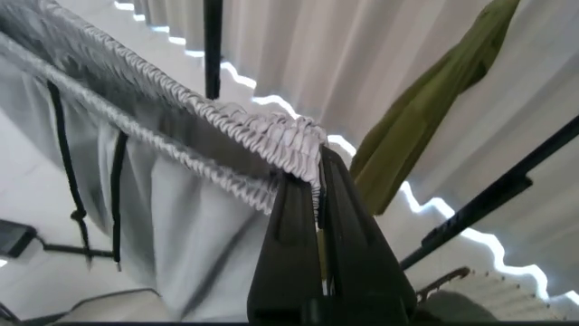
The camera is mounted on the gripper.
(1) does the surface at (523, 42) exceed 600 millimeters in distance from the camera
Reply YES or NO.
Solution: YES
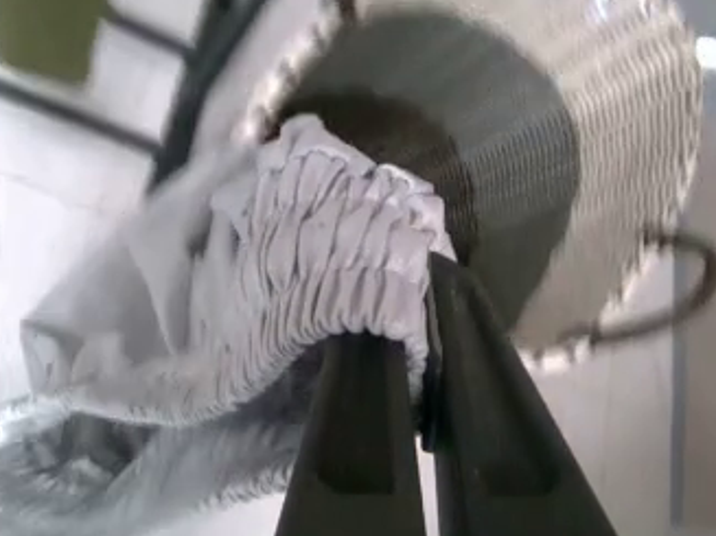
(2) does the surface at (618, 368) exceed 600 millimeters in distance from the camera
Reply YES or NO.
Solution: YES
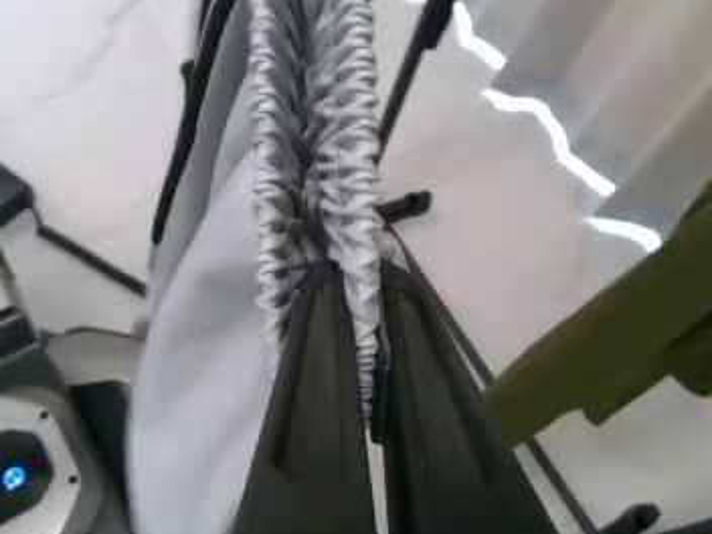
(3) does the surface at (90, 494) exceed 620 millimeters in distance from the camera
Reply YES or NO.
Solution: NO
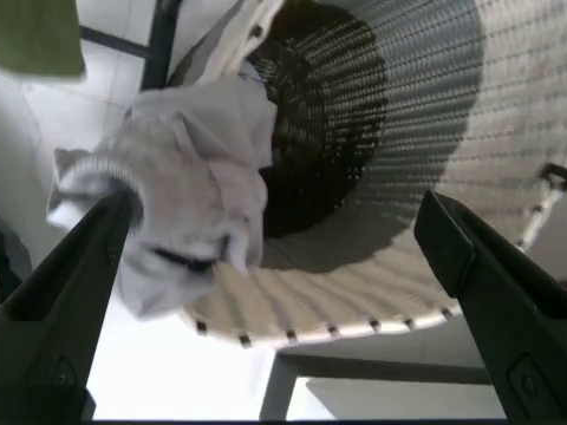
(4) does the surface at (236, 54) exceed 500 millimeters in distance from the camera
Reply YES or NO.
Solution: NO
